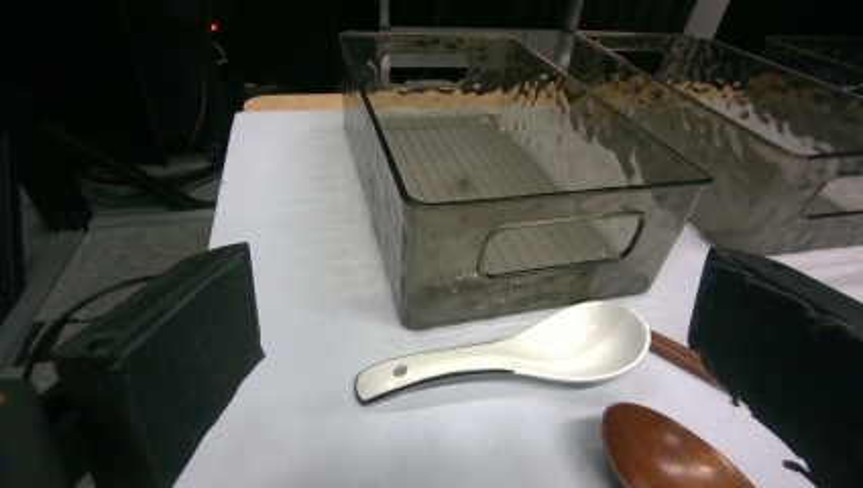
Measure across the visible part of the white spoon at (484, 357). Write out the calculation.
Physical span ~ 13.4 cm
Endpoints: (358, 375), (648, 334)
Span in the image = sqrt((648 - 358)**2 + (375 - 334)**2) = 293 px
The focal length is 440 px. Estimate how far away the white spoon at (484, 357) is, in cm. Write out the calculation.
Distance from the camera = focal length * physical span / span in the image = 440 * 13.4 / 293 = 20.1 cm
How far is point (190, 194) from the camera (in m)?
1.357
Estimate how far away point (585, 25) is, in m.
2.183
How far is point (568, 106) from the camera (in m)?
0.322
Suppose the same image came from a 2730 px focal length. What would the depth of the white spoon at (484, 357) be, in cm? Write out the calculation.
Distance from the camera = focal length * physical span / span in the image = 2730 * 13.4 / 293 = 124.9 cm
